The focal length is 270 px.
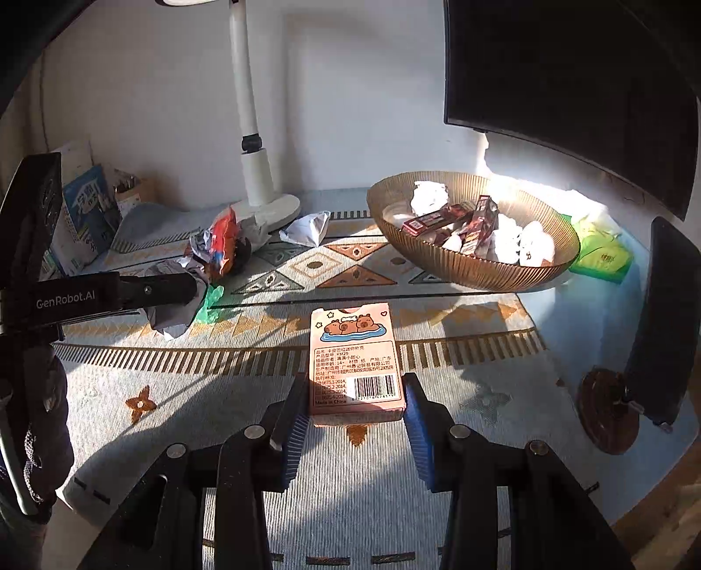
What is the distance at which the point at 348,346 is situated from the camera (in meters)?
0.12

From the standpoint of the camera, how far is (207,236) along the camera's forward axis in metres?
0.32

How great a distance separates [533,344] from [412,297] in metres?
0.13

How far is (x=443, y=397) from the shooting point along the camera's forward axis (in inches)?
7.38

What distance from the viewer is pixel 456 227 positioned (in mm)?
268

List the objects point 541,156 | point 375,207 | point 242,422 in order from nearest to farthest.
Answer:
point 242,422, point 375,207, point 541,156

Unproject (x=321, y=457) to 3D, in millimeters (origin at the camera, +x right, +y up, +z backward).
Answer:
(-21, -96, -159)

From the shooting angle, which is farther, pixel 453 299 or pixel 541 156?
pixel 541 156

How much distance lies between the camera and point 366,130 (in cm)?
40.7

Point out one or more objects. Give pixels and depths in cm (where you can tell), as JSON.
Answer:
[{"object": "pink card box", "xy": [356, 364], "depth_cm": 11.3}, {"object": "dark monitor", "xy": [570, 79]}, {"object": "pen holder", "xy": [133, 194], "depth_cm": 37.0}, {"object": "green packet", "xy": [603, 257]}, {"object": "ribbed bronze bowl", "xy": [460, 272], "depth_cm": 21.3}]

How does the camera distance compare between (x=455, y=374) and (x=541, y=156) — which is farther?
(x=541, y=156)

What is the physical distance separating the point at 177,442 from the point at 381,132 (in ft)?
1.73

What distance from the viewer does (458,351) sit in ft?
0.71

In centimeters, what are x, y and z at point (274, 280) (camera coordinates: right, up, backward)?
(-9.0, 3.4, -29.7)

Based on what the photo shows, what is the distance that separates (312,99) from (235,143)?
6.58 inches

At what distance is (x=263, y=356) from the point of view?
221mm

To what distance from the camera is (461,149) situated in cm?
42.3

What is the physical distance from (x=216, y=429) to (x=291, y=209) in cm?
34.0
